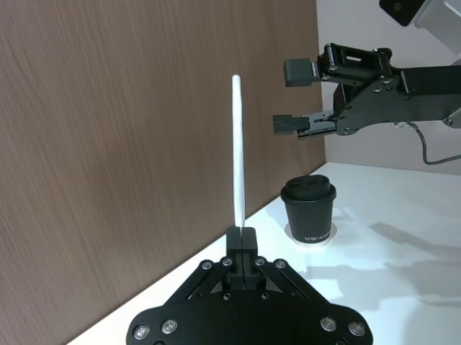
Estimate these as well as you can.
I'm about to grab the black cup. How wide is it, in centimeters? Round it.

7cm.

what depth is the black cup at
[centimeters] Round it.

43cm.

